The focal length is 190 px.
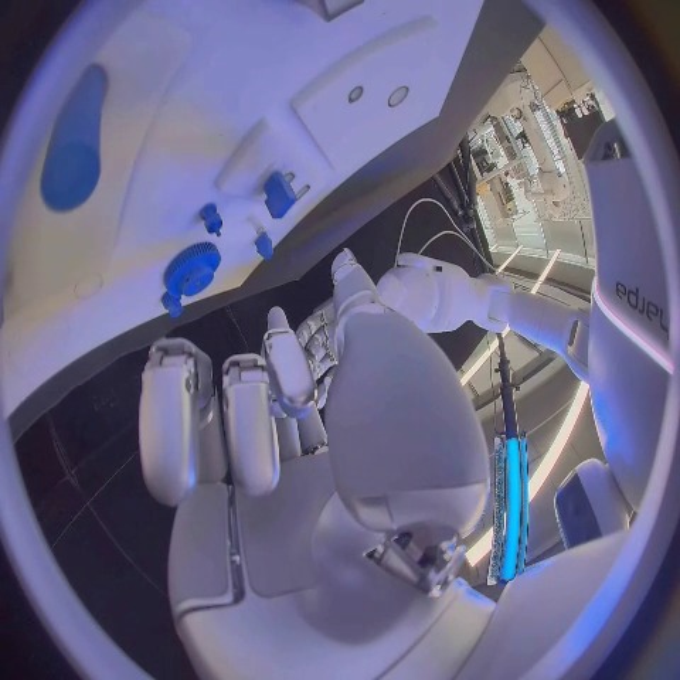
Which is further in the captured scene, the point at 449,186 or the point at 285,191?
the point at 449,186

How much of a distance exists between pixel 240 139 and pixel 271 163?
1.38 inches

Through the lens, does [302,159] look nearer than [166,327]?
Yes

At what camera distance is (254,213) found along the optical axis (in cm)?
17.3

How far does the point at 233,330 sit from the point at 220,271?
25.22 inches

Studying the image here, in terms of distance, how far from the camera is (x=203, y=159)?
0.256 feet

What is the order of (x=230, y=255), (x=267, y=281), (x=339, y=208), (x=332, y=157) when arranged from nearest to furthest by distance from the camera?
(x=332, y=157) < (x=230, y=255) < (x=339, y=208) < (x=267, y=281)

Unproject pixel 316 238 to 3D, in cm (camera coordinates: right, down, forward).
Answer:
(-3.9, -19.0, 42.5)

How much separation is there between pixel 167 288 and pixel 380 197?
459 millimetres

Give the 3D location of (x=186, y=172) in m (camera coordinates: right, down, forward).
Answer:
(-0.086, -0.079, 0.076)

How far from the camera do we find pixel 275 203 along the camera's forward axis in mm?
132

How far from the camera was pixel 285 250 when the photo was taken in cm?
35.6

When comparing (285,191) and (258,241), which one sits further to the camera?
(258,241)

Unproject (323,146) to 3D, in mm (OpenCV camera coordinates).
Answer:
(-8, -136, 135)

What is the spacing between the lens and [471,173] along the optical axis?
45.9 centimetres

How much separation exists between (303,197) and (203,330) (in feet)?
2.307

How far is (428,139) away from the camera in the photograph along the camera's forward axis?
22.8 centimetres

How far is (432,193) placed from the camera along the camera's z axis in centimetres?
55.6

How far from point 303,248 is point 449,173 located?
621 mm

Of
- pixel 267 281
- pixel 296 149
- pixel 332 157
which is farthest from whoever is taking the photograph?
pixel 267 281

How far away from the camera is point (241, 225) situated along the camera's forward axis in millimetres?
176

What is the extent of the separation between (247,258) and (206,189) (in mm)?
168

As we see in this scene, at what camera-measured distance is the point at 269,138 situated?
96mm
